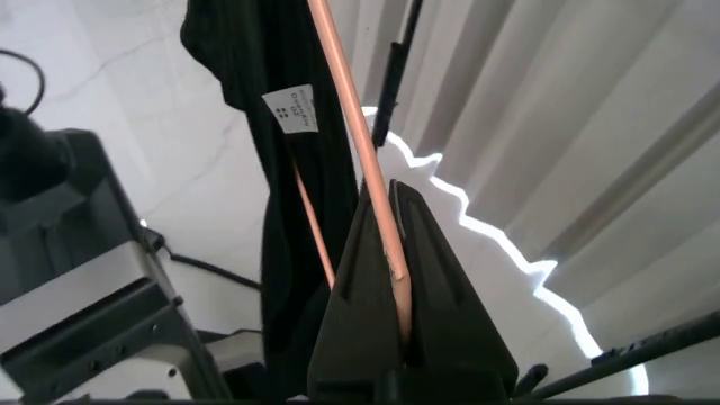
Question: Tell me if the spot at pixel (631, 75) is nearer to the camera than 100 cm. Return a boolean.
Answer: true

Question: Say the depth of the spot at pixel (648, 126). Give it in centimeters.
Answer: 73.8

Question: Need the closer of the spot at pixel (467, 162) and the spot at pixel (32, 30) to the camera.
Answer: spot at pixel (467, 162)

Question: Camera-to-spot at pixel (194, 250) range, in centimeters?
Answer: 120.7

